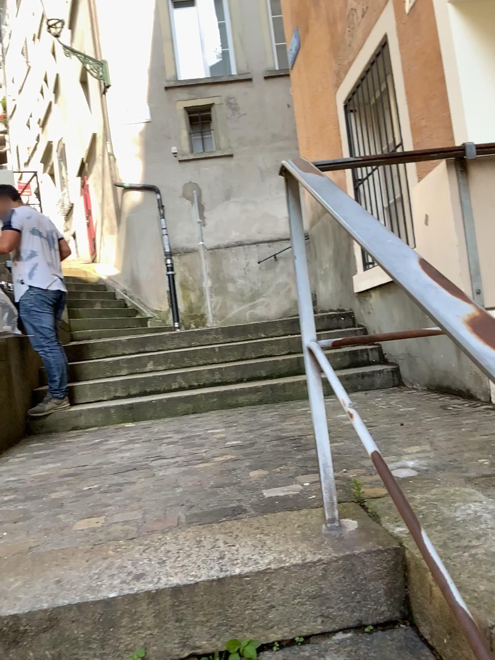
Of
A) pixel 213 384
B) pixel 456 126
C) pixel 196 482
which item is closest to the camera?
pixel 196 482

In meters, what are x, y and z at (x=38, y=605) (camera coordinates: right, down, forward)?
(-0.43, 0.57, 1.13)

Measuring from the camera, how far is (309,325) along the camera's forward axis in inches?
51.9

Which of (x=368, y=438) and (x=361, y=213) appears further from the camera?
(x=368, y=438)

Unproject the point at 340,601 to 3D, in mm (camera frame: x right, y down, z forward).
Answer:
(198, 589, 1187)

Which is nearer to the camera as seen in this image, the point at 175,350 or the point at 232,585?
the point at 232,585

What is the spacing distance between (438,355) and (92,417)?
91.8 inches

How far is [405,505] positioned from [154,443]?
2154 mm

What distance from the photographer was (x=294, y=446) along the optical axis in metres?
2.34

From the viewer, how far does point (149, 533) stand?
144 cm

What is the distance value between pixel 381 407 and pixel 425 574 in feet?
7.21

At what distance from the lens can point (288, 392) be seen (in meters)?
3.99

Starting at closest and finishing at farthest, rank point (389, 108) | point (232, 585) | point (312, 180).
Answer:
point (312, 180)
point (232, 585)
point (389, 108)

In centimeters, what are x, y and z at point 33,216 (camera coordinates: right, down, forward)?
(-153, -79, 391)

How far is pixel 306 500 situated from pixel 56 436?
7.69 feet

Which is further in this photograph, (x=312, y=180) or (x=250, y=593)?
(x=250, y=593)

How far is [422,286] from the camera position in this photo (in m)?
0.64

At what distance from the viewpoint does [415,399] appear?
3.16 meters

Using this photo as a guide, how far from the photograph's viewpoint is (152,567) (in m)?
1.23

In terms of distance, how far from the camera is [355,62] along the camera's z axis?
4.20 m

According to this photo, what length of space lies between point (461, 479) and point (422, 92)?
7.73 feet

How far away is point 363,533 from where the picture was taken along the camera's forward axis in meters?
1.26

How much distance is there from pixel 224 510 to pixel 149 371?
9.75ft
